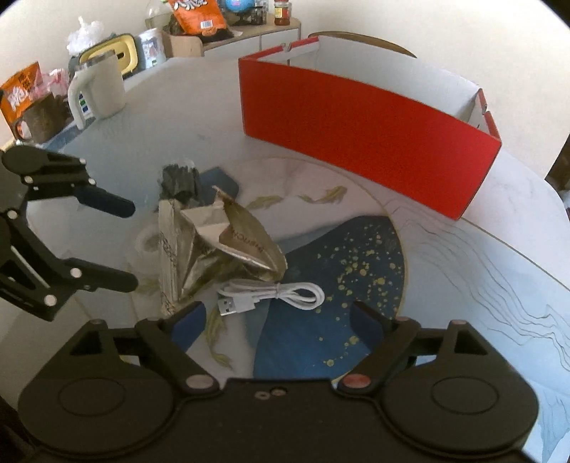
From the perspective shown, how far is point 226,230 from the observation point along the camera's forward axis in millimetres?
183

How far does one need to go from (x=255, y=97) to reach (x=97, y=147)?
285 millimetres

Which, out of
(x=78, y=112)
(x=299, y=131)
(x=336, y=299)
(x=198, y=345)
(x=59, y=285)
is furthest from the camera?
(x=78, y=112)

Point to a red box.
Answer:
[356,142]

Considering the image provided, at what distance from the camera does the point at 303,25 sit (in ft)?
3.00

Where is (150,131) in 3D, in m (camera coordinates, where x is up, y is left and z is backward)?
(0.177, 0.203, -0.358)

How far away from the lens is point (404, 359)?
0.237 feet

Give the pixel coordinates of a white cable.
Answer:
(274, 295)

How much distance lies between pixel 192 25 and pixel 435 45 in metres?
0.90

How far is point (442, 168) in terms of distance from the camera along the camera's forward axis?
0.697 ft

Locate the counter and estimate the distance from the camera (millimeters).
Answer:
(480, 270), 208 millimeters

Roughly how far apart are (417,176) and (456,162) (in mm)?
47

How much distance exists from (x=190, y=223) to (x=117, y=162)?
0.23 metres

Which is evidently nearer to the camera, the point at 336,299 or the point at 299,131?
the point at 336,299

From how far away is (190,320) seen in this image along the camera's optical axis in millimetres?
111

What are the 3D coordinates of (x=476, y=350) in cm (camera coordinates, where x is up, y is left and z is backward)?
(-3.5, -6.4, -6.3)

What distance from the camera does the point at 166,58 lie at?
2.151ft

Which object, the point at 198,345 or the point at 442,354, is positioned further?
the point at 198,345

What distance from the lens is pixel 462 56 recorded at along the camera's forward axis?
0.64 meters

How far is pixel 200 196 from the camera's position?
0.24 meters
